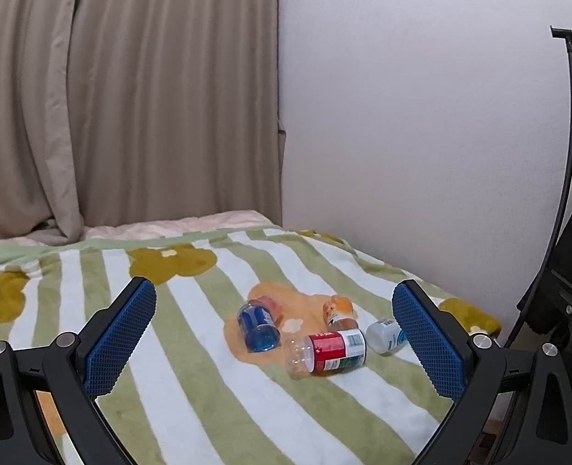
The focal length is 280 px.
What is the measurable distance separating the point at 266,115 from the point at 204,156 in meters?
0.33

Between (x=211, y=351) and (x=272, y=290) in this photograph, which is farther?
(x=272, y=290)

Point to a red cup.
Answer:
[269,304]

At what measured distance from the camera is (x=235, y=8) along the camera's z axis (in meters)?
0.94

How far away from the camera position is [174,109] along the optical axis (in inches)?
37.24

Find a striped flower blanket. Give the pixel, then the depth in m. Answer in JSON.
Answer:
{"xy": [191, 415], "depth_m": 0.348}

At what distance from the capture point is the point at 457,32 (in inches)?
20.99

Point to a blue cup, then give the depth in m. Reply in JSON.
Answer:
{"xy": [258, 325], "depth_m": 0.489}

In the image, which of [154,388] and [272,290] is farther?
[272,290]

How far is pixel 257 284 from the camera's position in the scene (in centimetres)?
68.0

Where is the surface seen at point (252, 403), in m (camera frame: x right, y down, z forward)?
(-0.050, 0.273, 0.386)

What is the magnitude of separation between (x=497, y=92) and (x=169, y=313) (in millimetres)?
964

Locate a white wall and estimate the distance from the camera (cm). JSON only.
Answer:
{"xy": [413, 102], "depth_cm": 71.7}

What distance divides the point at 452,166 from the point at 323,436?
71.0 centimetres

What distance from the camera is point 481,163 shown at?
1.973 ft

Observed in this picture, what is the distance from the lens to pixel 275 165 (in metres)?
1.23

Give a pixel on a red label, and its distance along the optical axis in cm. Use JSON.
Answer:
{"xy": [327, 353], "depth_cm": 41.3}

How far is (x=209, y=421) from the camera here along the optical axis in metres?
0.34

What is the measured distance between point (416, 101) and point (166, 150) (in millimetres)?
892

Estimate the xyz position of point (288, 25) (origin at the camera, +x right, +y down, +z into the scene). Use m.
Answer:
(0.023, -0.924, 1.021)

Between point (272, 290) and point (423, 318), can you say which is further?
point (272, 290)

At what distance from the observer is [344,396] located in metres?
0.40
